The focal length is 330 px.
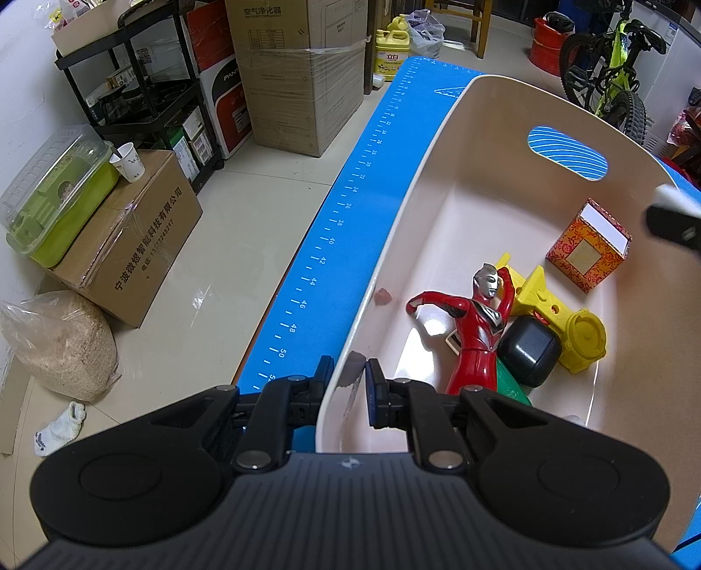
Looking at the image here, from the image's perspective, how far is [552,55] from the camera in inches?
50.49

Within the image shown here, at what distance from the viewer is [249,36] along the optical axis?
0.617m

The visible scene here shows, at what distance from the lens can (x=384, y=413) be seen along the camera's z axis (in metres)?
0.095

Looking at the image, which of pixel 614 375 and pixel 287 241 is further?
pixel 287 241

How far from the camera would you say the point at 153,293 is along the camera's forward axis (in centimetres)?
71.8

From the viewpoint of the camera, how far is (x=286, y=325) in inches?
9.06

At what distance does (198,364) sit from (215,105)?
710mm

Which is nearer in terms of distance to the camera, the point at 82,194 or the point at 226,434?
the point at 226,434

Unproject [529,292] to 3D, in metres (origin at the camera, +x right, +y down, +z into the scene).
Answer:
(0.128, 0.004, 0.216)

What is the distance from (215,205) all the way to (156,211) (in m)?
0.230

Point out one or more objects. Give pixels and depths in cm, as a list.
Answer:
- patterned red-and-gold box (589, 245): 21.4 cm
- beige bin (438, 144): 15.3 cm
- blue mat (351, 206): 28.3 cm
- yellow toy (565, 325): 20.7 cm

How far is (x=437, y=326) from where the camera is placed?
23.0cm

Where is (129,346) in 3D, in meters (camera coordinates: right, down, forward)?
(-0.566, 0.148, 0.670)

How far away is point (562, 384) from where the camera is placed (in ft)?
0.679

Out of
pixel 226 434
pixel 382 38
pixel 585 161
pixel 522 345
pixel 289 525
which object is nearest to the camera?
pixel 289 525

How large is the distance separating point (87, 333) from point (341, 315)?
672mm

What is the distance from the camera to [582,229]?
0.213m

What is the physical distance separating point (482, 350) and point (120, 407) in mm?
807
